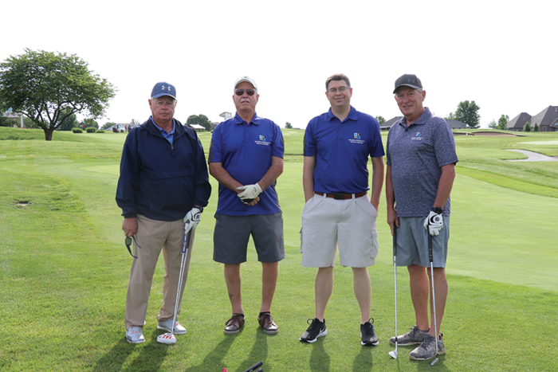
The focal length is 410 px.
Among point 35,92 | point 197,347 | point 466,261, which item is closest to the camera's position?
point 197,347

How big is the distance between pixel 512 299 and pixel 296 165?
17.0m

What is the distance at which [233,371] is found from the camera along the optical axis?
301 cm

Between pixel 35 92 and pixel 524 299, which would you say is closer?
pixel 524 299

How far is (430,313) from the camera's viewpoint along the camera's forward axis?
12.7 feet

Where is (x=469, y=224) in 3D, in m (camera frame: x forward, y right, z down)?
(9.02, 4.23, 0.85)

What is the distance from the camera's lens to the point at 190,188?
395 cm

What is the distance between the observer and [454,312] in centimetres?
404

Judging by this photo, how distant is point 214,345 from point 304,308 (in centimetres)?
112

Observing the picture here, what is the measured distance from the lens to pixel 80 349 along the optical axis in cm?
329

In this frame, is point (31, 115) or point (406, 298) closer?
point (406, 298)

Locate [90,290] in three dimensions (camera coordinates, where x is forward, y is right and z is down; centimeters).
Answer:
(456, -212, 118)

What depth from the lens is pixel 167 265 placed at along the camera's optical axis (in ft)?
13.2

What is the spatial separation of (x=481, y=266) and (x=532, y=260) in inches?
43.7

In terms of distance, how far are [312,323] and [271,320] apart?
42 centimetres

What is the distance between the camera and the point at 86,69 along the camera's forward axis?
141ft

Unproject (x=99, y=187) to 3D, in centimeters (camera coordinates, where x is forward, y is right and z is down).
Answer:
(1184, -525, 5)

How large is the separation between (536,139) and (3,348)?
57.0 meters

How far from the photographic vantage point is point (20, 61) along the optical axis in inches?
1507

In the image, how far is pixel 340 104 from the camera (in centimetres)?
382

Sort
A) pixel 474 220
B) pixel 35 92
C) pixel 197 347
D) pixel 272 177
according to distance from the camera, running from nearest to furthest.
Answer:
pixel 197 347 → pixel 272 177 → pixel 474 220 → pixel 35 92

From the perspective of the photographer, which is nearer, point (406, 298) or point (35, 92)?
point (406, 298)

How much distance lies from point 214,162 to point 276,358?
189 centimetres
